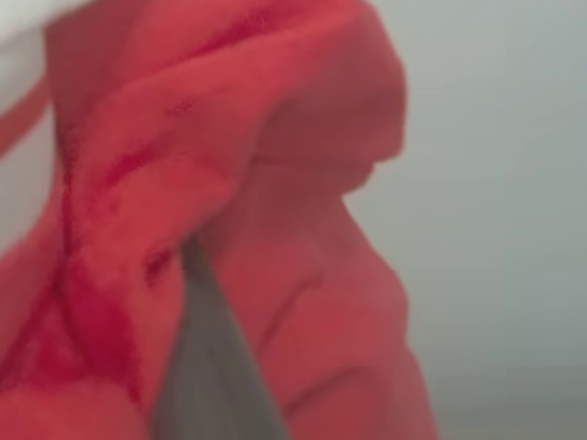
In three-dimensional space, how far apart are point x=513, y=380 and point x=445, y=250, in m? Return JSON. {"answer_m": 0.149}
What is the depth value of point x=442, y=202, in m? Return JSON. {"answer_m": 0.542}
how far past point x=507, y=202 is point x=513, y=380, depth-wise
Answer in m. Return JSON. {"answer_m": 0.101}
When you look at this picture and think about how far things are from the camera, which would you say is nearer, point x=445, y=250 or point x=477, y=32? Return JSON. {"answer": "point x=477, y=32"}
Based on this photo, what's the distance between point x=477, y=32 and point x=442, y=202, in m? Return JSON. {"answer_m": 0.121}
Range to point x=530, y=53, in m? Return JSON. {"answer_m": 0.493}
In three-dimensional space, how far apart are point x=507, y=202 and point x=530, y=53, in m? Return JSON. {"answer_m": 0.108}
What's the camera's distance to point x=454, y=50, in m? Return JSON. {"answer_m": 0.480}
